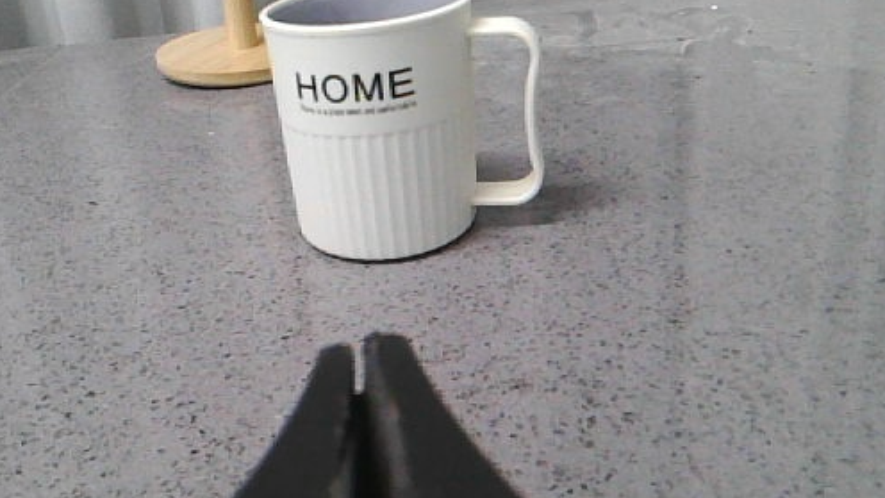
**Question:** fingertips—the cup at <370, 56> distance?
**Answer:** 0.18 m in a straight line.

